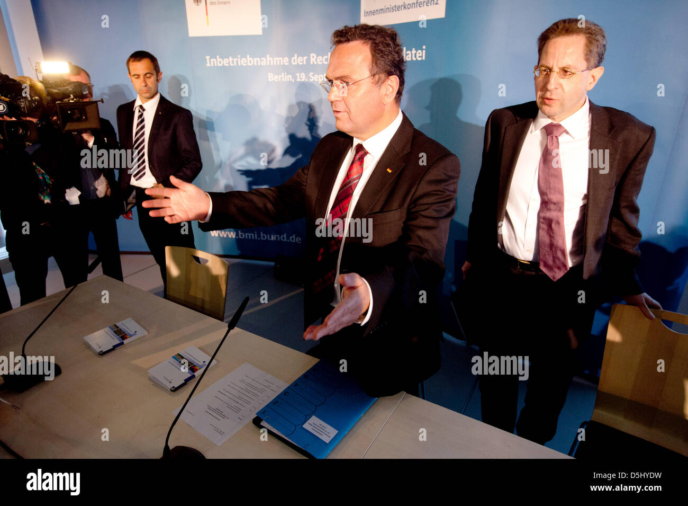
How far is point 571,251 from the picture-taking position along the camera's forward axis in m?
1.72

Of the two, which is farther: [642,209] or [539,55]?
[642,209]

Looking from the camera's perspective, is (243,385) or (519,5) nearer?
(243,385)

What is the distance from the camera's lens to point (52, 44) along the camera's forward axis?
4.18 meters

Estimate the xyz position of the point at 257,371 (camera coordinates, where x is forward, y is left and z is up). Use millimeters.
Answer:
(1464, 342, -466)

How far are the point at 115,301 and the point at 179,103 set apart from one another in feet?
9.68

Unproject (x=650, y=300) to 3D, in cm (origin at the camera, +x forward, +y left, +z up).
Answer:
(161, -133, -20)

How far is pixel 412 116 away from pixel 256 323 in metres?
2.23

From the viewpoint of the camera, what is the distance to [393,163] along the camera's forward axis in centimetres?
151

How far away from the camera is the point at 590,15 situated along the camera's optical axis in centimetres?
220

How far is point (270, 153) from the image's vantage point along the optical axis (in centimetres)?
409

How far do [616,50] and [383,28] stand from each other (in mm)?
1594

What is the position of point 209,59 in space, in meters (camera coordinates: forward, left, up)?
(3.90, 1.42, 2.04)

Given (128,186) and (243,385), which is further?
(128,186)

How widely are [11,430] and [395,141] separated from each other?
1.69 meters

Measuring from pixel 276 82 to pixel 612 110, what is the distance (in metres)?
3.07

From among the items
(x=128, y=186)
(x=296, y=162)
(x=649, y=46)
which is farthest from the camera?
(x=296, y=162)

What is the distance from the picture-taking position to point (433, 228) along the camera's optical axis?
1450 millimetres

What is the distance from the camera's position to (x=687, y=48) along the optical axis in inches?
78.5

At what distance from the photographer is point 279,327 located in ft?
10.8

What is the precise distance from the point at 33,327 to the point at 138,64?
2257mm

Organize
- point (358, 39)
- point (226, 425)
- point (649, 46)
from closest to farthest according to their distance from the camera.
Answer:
1. point (226, 425)
2. point (358, 39)
3. point (649, 46)

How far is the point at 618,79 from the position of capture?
2189 mm
